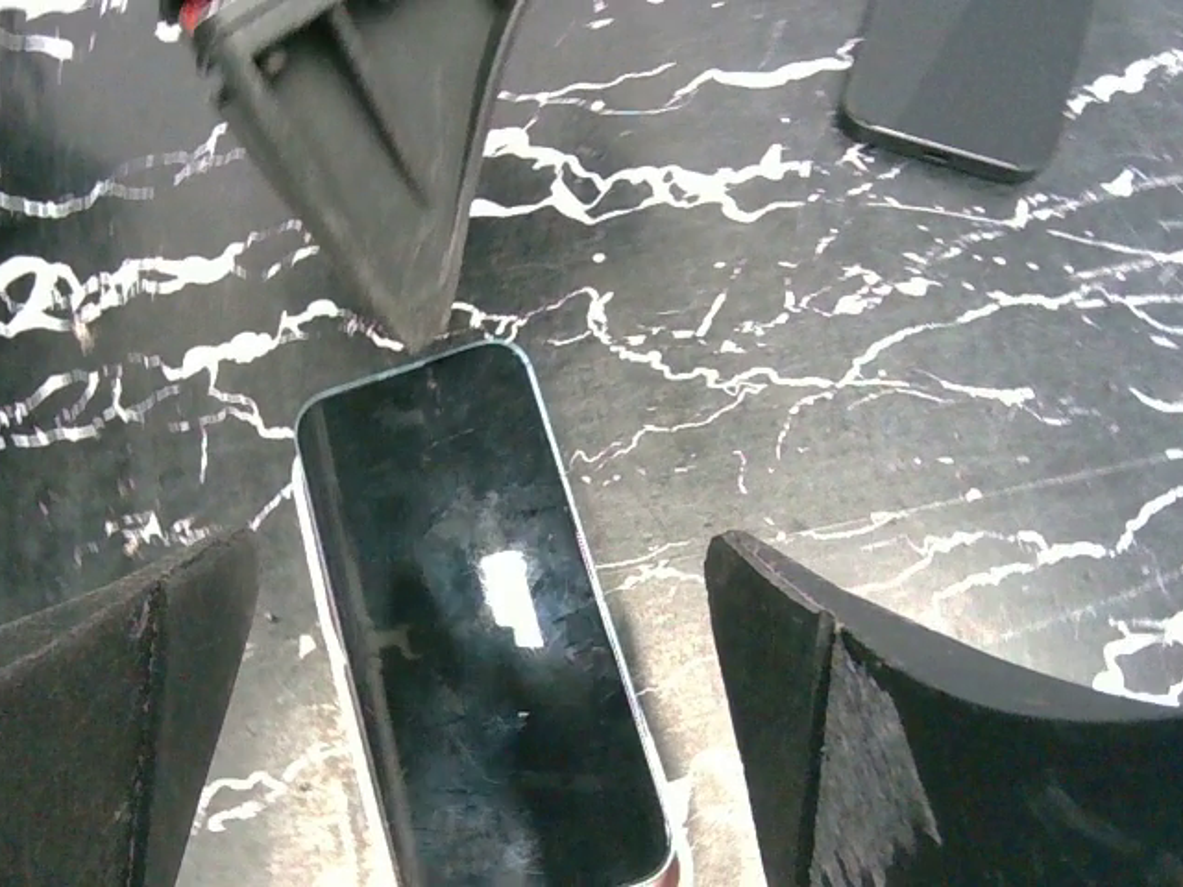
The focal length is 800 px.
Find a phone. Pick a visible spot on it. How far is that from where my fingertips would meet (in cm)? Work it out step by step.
Where the fingertips would meet: at (478, 546), depth ≈ 14.9 cm
Phone: at (505, 749), depth ≈ 21.8 cm
Forward = object depth - fingertip depth = 21.8 - 14.9 = 6.9 cm
Right of the fingertips ≈ 0.4 cm
Down from the fingertips ≈ 6.4 cm
Straight-line distance = √(forward² + right² + down²) = √(6.9² + 0.4² + 6.4²) = 9.4 cm
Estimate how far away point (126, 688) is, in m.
0.10
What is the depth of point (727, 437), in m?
0.24
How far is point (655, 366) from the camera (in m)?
0.25
